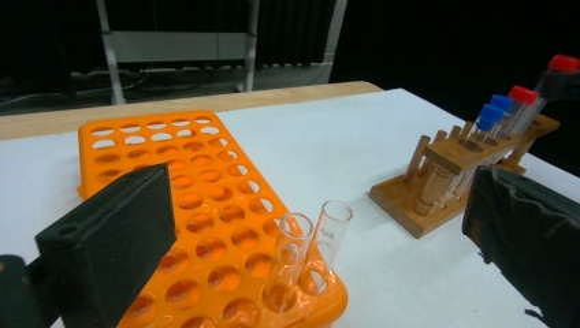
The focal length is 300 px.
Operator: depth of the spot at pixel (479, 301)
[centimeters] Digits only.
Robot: 23.6
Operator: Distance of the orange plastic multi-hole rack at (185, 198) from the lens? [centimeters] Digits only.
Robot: 21.3
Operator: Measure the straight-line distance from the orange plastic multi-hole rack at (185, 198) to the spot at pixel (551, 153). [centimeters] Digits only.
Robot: 99.9
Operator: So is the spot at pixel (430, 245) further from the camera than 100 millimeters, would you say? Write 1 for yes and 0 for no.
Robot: 1
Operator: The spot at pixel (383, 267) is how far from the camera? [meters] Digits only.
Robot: 0.249
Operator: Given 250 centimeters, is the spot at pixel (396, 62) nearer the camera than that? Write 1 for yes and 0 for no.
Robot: 1
